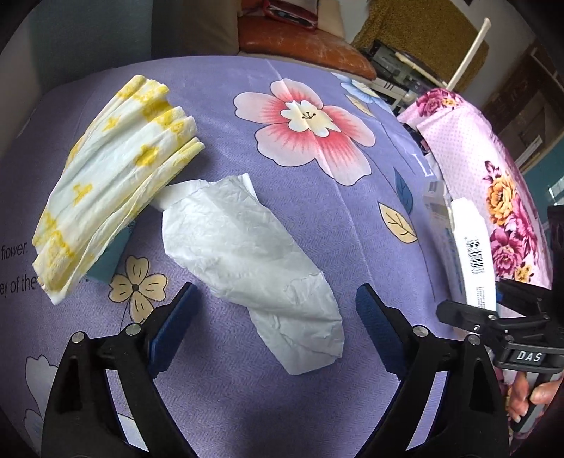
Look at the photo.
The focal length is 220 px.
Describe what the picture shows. A gripper's two black fingers reach toward a crumpled white piece of material on a purple floral sheet, with a folded yellow and white cloth to the left and another black gripper holding a white object with a barcode on the right.
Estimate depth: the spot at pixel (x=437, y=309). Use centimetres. The depth is 12.6 cm.
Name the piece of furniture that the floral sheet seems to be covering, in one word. Bed
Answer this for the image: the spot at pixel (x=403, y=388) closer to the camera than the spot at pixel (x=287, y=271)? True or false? True
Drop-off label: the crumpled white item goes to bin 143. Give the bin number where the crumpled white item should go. Bin 143
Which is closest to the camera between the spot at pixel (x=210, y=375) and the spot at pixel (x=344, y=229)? That's the spot at pixel (x=210, y=375).
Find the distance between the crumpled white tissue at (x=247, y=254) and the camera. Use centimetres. Estimated at 10.4 cm.
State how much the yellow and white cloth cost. Can't tell from the photo.
